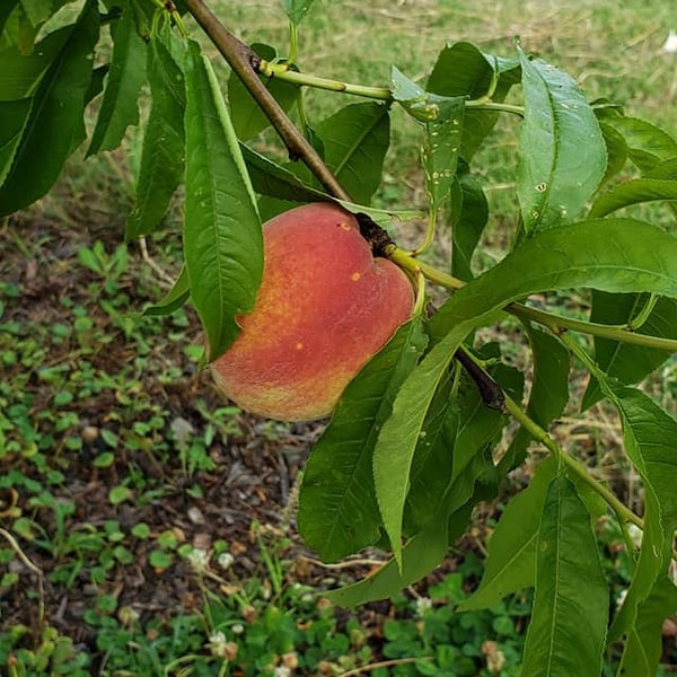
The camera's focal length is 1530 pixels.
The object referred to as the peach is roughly 7 centimeters long.
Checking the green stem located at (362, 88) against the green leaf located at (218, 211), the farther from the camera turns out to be the green stem.
